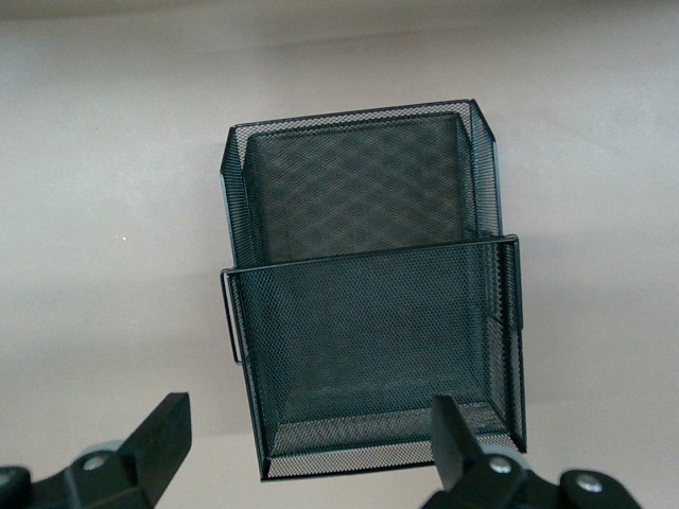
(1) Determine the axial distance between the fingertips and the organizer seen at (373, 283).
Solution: 0.321 m
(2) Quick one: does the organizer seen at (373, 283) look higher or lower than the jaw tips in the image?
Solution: higher
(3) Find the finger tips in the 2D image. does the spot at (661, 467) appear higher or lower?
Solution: lower
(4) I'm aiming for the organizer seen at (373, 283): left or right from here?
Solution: right
